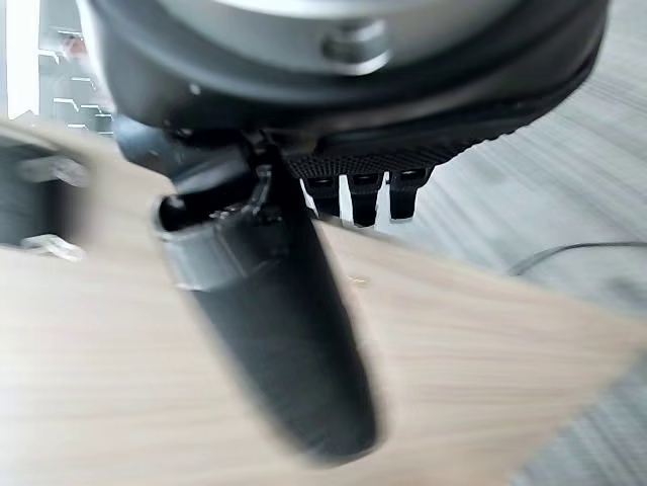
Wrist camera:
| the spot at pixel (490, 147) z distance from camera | 836 mm |
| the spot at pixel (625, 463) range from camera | 489 mm |
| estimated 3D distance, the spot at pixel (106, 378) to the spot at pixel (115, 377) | 3 mm |
